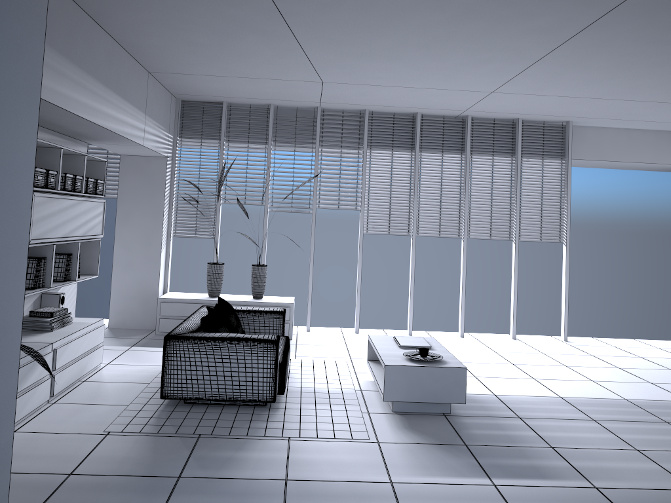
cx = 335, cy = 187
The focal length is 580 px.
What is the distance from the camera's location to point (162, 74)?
6.53 meters

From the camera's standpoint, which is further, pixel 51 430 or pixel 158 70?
pixel 158 70

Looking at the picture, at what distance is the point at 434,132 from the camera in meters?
8.11

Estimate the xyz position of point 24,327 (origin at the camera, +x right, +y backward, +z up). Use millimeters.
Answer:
(-2595, -4820, -1173)

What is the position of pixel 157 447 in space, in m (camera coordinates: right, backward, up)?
(-1.13, -3.67, -1.65)

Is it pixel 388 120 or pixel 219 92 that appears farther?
pixel 388 120

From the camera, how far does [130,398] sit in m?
4.60

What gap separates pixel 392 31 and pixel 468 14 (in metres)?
0.69

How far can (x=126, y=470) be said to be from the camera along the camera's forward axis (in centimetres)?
331

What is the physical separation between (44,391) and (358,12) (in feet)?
12.0

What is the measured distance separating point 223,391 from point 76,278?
2.09 metres

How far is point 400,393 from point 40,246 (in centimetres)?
328

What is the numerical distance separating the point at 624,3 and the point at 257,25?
2718 mm

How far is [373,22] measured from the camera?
453cm

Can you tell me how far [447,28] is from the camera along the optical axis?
4.59 metres

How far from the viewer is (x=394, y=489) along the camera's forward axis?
3.23m

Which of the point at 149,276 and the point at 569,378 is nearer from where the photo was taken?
the point at 569,378

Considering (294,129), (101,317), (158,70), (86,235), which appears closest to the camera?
(86,235)

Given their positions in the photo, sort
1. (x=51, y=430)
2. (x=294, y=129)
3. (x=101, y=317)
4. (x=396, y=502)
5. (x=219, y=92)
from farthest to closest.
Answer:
1. (x=101, y=317)
2. (x=294, y=129)
3. (x=219, y=92)
4. (x=51, y=430)
5. (x=396, y=502)

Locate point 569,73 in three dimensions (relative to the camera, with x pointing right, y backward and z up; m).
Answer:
(2.31, -5.69, 1.13)

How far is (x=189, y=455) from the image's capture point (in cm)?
356

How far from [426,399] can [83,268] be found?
12.5 ft

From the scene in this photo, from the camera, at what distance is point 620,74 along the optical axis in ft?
18.6
